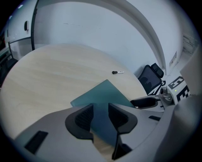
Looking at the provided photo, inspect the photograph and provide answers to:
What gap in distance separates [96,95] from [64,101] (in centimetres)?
8.7

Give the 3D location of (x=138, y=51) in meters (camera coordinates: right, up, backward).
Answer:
(0.737, 0.559, -0.708)

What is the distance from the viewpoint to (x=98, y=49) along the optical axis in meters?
0.659

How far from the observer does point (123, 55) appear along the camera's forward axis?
2.498 ft

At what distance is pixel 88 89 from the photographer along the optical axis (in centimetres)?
15.0

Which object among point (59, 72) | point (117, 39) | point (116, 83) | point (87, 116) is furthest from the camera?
point (117, 39)

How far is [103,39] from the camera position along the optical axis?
558 millimetres

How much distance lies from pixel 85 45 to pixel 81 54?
0.445 m

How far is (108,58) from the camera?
18.83 inches

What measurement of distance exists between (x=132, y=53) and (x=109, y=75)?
0.872 meters

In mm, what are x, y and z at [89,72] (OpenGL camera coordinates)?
(-52, 35, -209)

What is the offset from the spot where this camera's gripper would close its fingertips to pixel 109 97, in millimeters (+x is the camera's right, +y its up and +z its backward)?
(16, 0, -35)

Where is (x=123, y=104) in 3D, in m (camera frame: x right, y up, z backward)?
(0.076, -0.083, -0.149)

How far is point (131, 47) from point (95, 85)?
36.78 inches

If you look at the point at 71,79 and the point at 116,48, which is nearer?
the point at 71,79

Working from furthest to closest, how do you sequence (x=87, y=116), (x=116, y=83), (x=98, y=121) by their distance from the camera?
(x=116, y=83) → (x=98, y=121) → (x=87, y=116)

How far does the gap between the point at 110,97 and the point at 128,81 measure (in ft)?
0.792

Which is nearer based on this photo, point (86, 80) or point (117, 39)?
point (86, 80)

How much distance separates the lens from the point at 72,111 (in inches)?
2.55

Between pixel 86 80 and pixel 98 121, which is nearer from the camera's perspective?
pixel 98 121

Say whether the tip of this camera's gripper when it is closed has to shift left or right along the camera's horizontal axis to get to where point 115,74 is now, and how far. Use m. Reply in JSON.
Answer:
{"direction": "right", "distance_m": 0.076}

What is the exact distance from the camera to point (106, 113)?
118 millimetres

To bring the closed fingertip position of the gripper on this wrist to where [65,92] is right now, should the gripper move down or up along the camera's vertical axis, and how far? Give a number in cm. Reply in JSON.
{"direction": "up", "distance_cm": 1.9}

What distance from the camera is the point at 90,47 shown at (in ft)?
1.881

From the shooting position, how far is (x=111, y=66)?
363 millimetres

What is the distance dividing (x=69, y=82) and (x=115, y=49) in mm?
815

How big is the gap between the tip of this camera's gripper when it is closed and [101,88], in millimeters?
52
